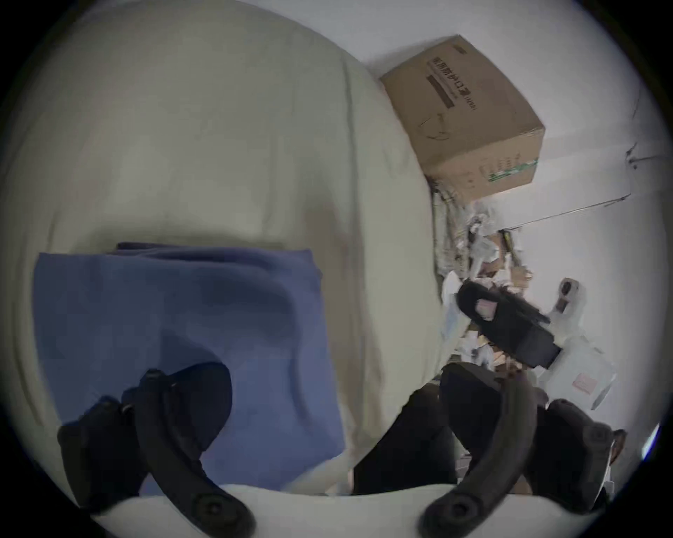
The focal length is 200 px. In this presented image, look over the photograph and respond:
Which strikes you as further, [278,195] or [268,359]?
[278,195]

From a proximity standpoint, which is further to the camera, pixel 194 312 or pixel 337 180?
pixel 337 180

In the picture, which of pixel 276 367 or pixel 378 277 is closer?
pixel 276 367

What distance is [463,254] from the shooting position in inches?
25.02

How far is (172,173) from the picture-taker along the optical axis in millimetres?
110

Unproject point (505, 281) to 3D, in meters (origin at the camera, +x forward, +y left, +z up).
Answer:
(1.681, -1.854, -0.126)

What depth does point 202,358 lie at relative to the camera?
0.295ft

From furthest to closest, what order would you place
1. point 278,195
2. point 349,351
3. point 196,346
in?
point 349,351
point 278,195
point 196,346

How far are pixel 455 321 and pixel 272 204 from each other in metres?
0.599

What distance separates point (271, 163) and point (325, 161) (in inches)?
3.39

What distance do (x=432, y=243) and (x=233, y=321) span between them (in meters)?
0.506

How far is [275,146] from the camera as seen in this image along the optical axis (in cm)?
18.5

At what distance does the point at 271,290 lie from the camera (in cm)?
14.5

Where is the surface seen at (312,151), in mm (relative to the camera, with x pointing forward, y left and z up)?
(224, 31, 151)

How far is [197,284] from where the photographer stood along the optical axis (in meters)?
0.109

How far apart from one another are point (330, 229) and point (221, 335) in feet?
0.520

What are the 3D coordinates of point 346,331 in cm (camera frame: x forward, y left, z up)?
(21.3, -1.1, -6.8)

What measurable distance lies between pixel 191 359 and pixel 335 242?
18.2 cm

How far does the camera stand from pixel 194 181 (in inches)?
4.85

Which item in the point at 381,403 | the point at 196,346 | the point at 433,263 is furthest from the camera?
the point at 433,263

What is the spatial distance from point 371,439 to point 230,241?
309 millimetres

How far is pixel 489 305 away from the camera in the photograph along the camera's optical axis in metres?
0.148

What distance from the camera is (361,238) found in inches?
10.29
